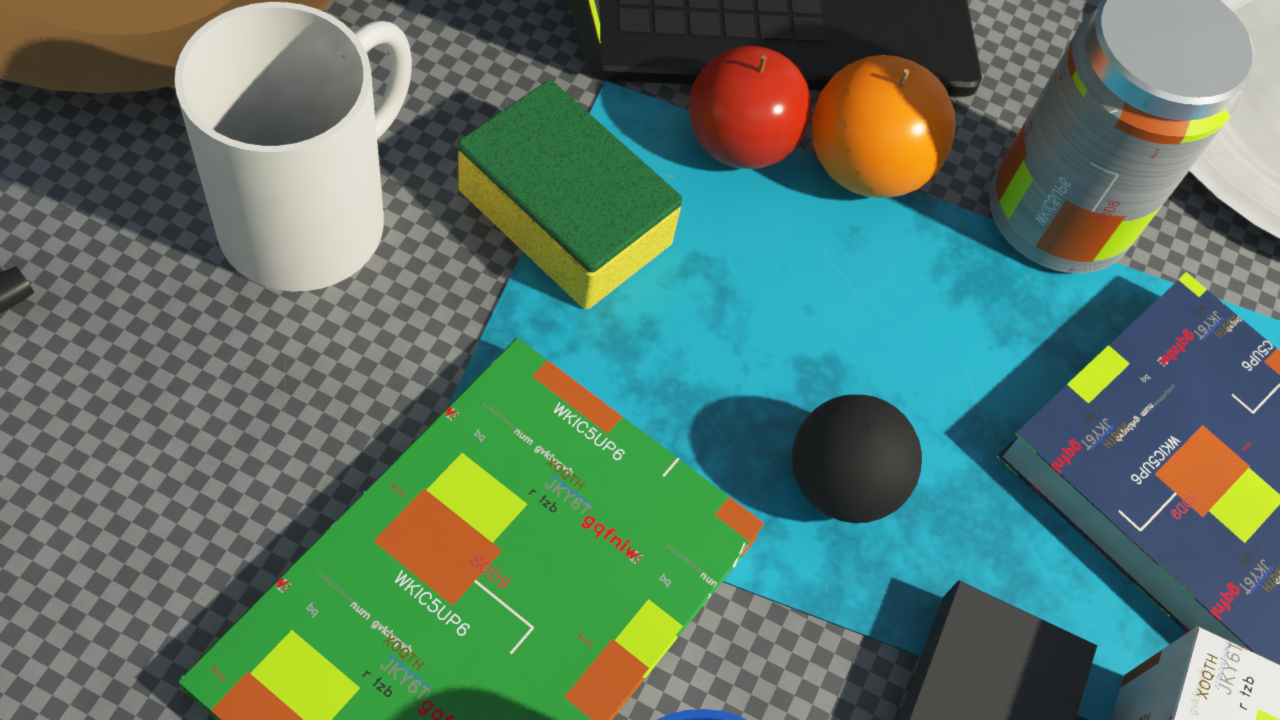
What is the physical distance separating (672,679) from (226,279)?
0.915 ft

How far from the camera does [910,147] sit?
669 millimetres

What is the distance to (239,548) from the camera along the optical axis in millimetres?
596

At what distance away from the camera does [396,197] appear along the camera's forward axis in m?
0.69

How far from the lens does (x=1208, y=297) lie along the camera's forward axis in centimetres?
68.1

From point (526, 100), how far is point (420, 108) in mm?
72

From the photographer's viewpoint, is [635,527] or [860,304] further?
[860,304]

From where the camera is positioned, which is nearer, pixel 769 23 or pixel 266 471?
pixel 266 471

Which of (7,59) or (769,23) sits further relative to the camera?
(769,23)

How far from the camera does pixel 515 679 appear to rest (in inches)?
22.19

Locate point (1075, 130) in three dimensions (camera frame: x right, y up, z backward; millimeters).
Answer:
(196, 103, -629)

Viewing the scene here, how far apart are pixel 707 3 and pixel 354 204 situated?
0.801ft

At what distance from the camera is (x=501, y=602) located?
1.897 feet

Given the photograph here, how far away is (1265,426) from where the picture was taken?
0.65 m

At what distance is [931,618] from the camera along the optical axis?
614mm

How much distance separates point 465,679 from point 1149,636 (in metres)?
0.30

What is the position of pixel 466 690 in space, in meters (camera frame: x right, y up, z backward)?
(-0.070, -0.132, -0.559)
